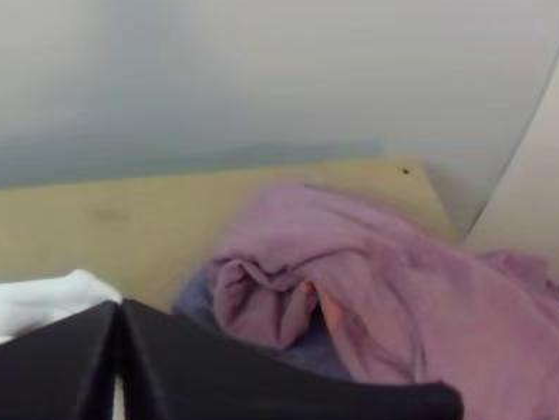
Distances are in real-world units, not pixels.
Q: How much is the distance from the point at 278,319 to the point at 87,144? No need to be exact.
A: 270 millimeters.
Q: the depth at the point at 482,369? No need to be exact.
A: 255 millimeters.
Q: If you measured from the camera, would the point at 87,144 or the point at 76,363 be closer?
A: The point at 76,363.
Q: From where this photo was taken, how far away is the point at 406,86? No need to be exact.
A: 530 millimeters.
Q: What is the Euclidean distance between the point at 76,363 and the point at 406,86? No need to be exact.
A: 525 millimeters.
